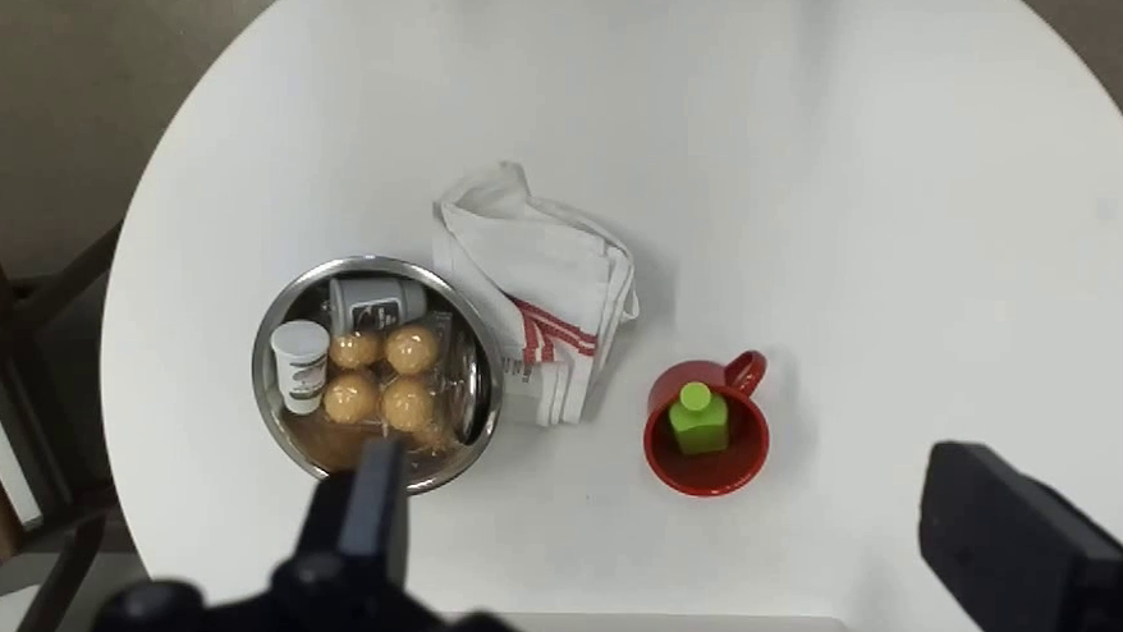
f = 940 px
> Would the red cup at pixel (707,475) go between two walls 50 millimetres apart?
Nope.
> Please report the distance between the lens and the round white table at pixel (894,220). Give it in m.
0.725
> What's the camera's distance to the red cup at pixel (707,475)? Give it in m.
0.736
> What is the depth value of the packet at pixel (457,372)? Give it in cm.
74.3
